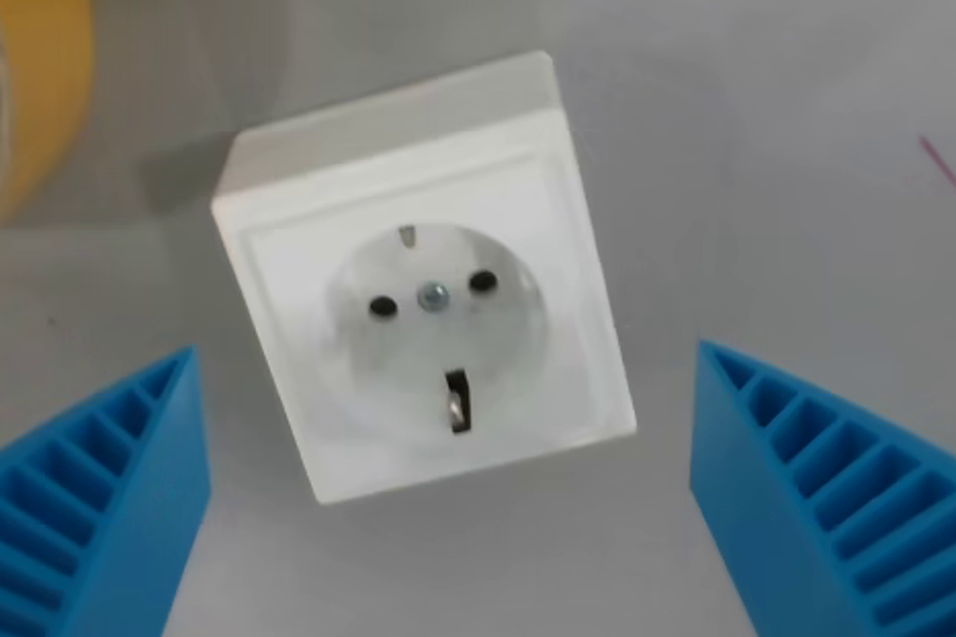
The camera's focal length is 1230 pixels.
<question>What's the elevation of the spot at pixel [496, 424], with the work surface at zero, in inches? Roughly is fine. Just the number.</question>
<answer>2</answer>
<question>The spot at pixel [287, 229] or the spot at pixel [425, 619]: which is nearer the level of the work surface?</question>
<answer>spot at pixel [425, 619]</answer>
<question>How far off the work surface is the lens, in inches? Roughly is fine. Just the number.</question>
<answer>10</answer>
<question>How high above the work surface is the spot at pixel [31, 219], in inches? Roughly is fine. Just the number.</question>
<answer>0</answer>
